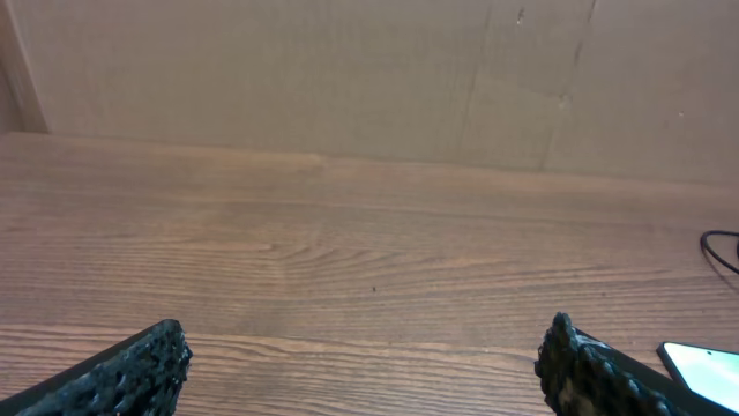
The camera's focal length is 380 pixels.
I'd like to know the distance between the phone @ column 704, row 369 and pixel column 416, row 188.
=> 351 millimeters
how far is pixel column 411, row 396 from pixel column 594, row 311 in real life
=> 206 millimeters
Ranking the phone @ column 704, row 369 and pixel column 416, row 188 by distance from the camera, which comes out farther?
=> pixel column 416, row 188
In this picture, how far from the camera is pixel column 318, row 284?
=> 354 millimeters
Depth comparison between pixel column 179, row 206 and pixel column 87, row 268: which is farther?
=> pixel column 179, row 206
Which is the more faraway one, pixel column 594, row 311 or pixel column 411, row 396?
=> pixel column 594, row 311
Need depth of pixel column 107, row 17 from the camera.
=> 531 millimeters
